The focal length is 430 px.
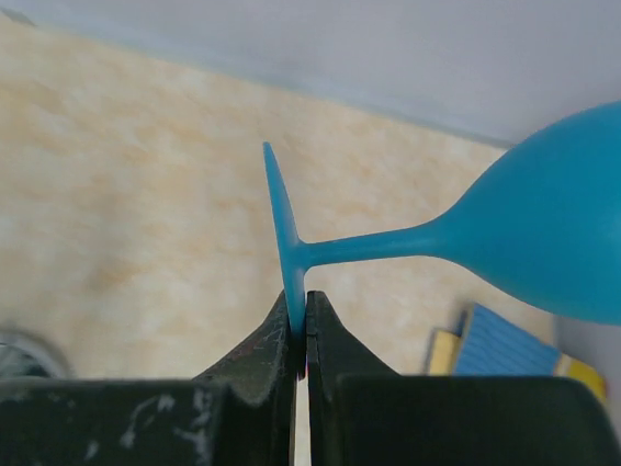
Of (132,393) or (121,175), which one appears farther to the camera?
(121,175)

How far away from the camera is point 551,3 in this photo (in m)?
0.386

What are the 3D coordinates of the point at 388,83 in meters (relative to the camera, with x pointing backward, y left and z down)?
(-0.535, -0.098, -0.186)

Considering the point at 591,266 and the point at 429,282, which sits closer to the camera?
the point at 591,266

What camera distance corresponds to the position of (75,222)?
431 millimetres

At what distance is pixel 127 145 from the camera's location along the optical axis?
461 millimetres

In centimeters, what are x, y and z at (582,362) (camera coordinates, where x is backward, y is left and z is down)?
(-57.6, -37.1, 17.7)

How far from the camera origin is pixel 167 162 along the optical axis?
0.469 m

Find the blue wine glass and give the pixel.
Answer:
[557,237]

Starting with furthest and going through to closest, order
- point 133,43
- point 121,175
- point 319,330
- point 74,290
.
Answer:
1. point 133,43
2. point 121,175
3. point 74,290
4. point 319,330

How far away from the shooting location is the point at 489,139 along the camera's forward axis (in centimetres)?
60.0

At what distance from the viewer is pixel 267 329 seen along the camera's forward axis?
102 millimetres

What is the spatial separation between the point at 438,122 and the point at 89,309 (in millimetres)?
478

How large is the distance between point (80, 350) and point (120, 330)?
0.038 m

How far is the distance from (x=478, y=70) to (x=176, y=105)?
34.7cm

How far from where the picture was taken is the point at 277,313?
114mm

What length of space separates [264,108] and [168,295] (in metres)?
0.243

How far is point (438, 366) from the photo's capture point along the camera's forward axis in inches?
19.39
